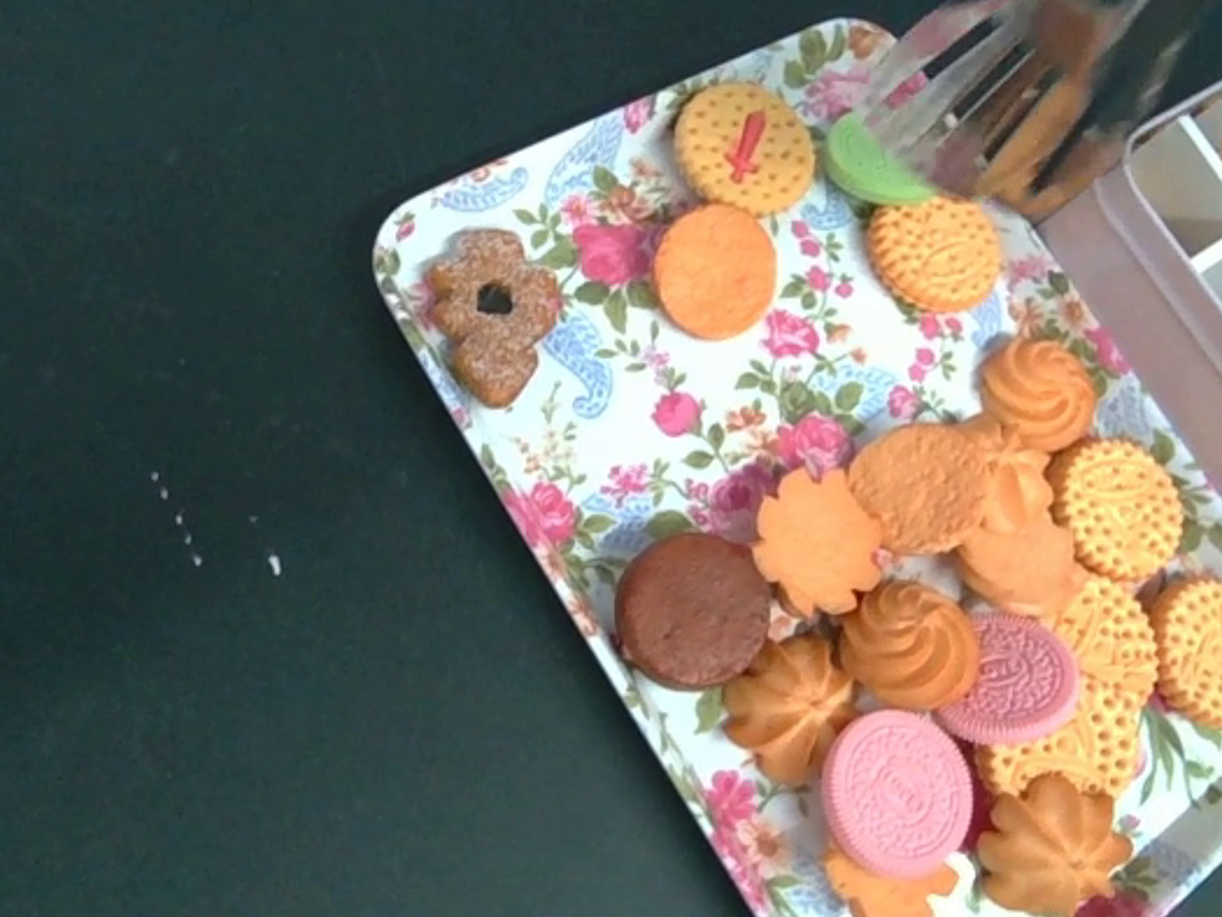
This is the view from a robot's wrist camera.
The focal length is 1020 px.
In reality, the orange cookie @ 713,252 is 1.6 inches wide.
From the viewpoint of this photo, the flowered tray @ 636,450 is 12.2 inches away.
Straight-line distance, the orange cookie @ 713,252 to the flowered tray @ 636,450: 2.7 inches.
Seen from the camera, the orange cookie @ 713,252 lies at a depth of 12.7 inches.
